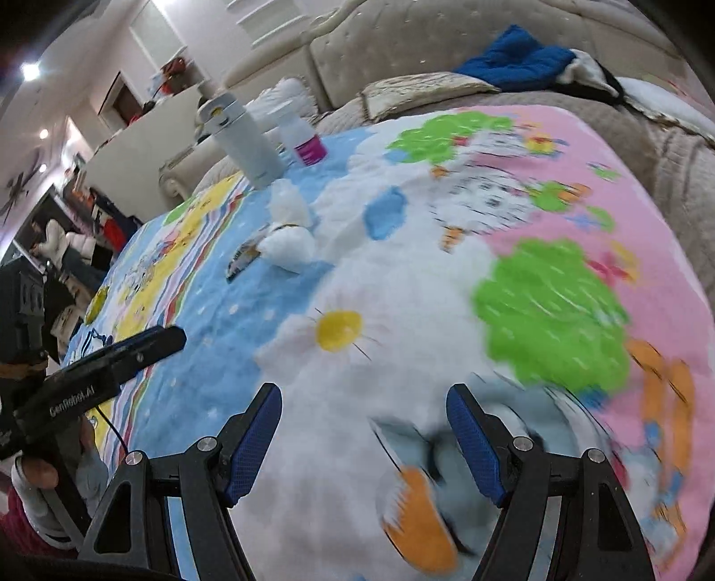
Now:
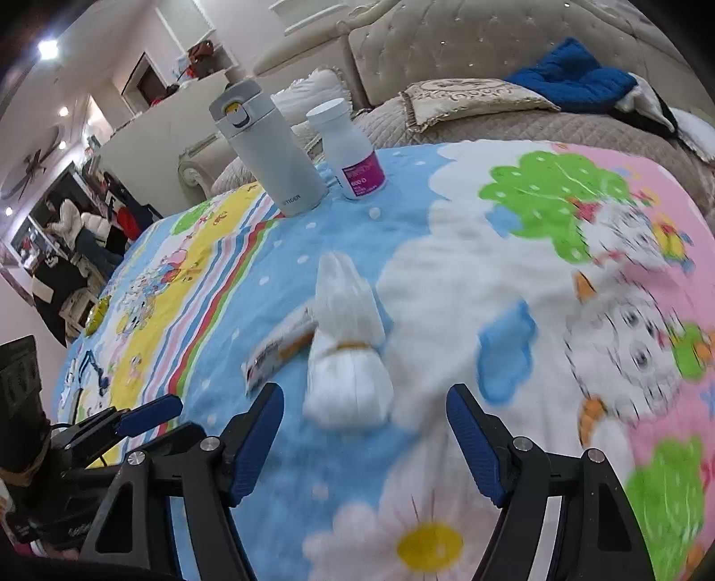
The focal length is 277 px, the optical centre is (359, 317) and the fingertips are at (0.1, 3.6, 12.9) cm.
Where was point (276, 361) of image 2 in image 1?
[247, 256]
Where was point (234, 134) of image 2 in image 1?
[218, 130]
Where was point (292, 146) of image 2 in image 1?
[261, 139]
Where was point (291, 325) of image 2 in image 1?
[257, 232]
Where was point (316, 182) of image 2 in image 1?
[279, 163]
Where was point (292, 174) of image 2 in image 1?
[261, 158]
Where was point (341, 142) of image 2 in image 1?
[294, 128]
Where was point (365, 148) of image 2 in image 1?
[310, 132]
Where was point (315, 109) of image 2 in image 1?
[275, 108]
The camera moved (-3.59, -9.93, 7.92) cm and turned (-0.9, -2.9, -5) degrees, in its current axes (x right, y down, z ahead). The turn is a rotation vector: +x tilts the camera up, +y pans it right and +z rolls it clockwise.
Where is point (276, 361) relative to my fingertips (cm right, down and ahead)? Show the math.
Same point in image 1: (247, 256)
Lens distortion: too large to triangulate
Estimated depth ≈ 17.1 cm
Right of the camera ≈ -5.4 cm
Down from the camera ≈ 2.8 cm
From the fingertips = (right, down, depth) - fingertips = (-5.4, 2.8, 17.1) - (0.1, 3.6, 12.9) = (-5.5, -0.8, 4.2) cm
Between the fingers? no
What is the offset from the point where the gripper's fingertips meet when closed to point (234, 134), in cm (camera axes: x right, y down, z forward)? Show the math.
Same point in image 1: (218, 130)
Lens distortion: too large to triangulate
Estimated depth ≈ 20.4 cm
Right of the camera ≈ -12.1 cm
Down from the camera ≈ -17.8 cm
From the fingertips = (right, down, depth) - fingertips = (-12.1, -17.8, 20.4) - (0.1, 3.6, 12.9) = (-12.2, -21.4, 7.5) cm
Between the fingers? no
